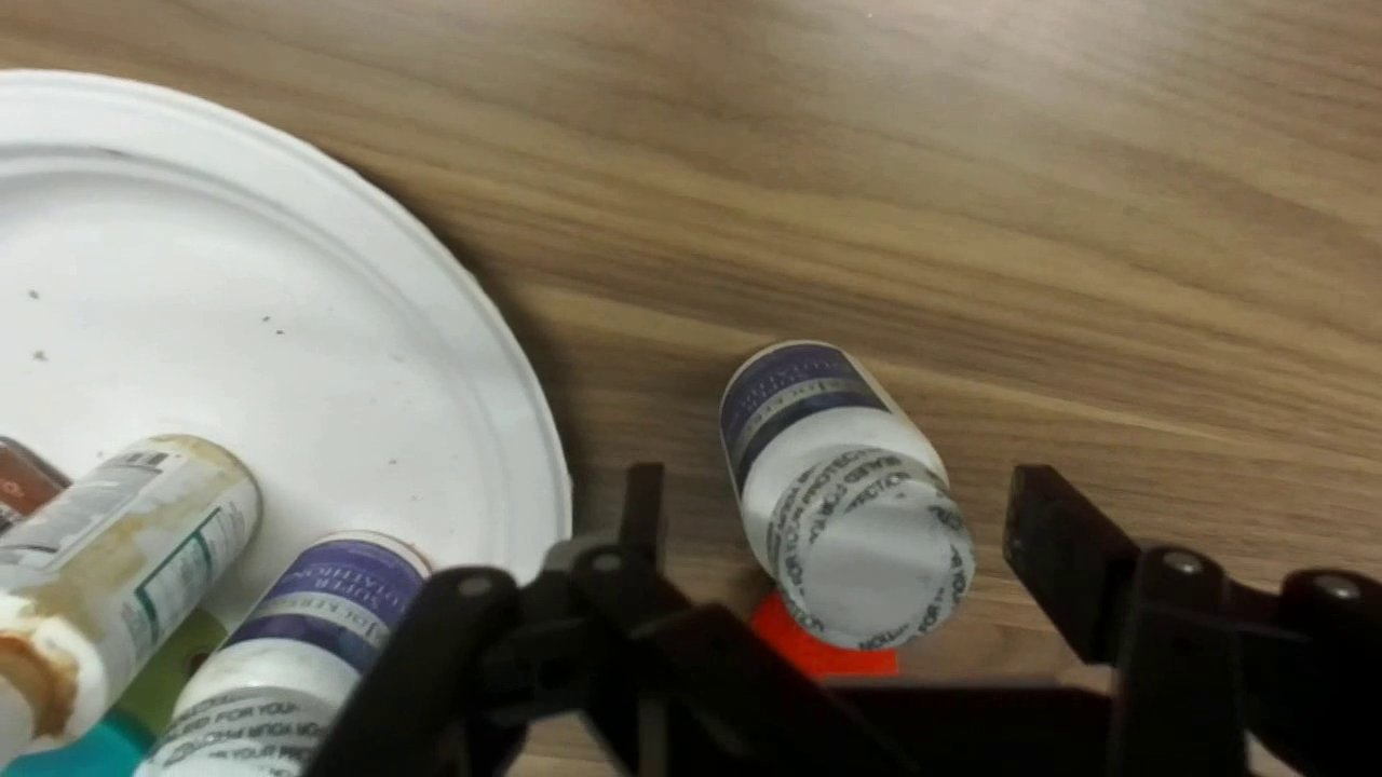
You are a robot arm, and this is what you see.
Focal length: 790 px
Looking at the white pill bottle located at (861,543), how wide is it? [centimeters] About 4.4 cm
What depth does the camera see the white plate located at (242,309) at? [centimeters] About 21.0 cm
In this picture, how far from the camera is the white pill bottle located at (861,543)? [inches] About 6.0 in
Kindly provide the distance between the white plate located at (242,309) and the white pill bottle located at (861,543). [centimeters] About 17.0 cm
